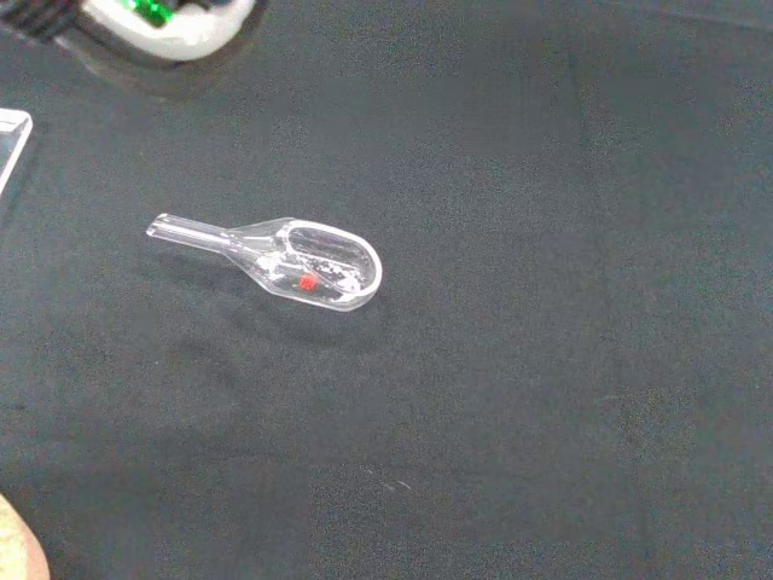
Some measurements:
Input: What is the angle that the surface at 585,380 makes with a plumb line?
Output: 90°
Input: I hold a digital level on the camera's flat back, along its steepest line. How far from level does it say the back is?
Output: 37°
